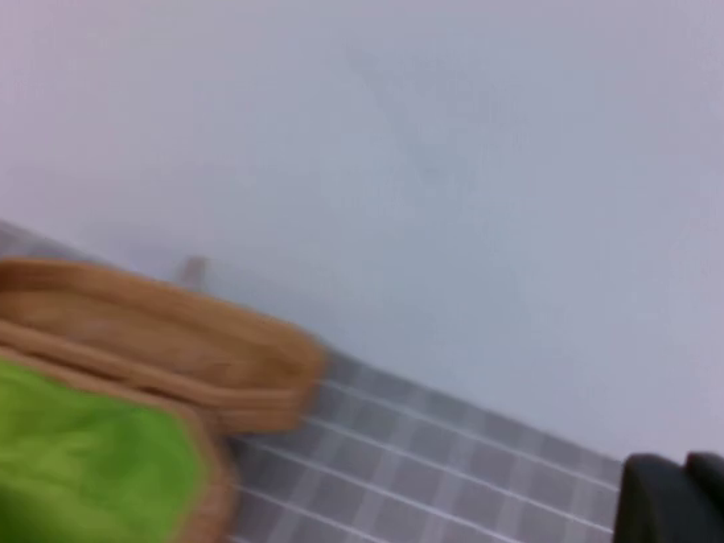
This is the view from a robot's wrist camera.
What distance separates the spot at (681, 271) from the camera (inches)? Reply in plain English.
The camera is 21.6 inches from the spot at (681, 271).
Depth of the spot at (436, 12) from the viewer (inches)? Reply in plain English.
Roughly 19.9 inches from the viewpoint.
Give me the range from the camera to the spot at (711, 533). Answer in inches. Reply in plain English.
It's roughly 3.6 inches from the lens.
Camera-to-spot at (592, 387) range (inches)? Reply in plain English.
About 24.5 inches from the camera.
